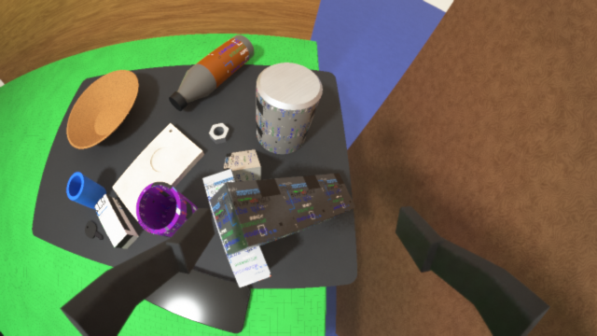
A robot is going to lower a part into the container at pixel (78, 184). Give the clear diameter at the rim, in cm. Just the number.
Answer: 3.0
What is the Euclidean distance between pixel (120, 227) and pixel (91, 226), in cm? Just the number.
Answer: 9.0
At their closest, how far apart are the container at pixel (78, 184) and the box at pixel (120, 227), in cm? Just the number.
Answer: 1.2
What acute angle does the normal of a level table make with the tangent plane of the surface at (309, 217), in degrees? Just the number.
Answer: 54
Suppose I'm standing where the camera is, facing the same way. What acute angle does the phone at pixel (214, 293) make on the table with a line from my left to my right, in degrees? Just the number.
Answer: 11
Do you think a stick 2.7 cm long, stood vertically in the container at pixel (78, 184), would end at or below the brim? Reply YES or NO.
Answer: YES
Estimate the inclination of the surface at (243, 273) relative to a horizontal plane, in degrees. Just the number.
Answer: 0
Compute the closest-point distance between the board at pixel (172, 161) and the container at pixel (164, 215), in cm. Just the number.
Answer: 1.4
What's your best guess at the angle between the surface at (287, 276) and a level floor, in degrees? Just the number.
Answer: 0
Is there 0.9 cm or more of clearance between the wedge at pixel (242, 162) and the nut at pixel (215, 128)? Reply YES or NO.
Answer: YES
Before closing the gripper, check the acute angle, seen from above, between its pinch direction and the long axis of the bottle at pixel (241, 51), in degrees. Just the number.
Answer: 60
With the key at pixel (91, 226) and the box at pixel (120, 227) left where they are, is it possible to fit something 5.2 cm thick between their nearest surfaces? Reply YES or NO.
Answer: NO
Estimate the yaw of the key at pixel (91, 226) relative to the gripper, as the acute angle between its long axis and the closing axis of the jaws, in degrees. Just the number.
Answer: 17
